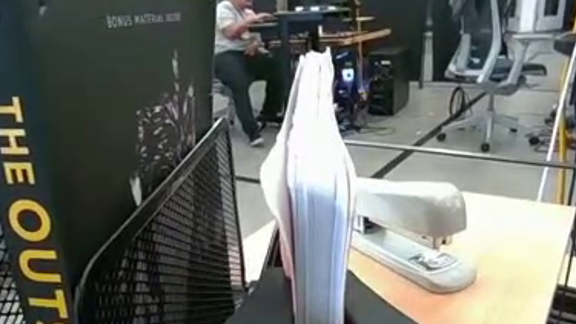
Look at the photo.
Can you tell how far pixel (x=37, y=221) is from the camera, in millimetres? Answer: Approximately 102 mm.
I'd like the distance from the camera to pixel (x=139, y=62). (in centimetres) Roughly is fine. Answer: Approximately 14 cm.
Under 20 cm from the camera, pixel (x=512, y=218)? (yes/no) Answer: No.
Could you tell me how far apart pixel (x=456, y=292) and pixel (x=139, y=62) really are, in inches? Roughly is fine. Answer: Approximately 9 in.
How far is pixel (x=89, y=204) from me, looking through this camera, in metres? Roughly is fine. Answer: Approximately 0.11 m.
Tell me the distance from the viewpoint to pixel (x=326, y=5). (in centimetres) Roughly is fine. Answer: Approximately 388 cm.
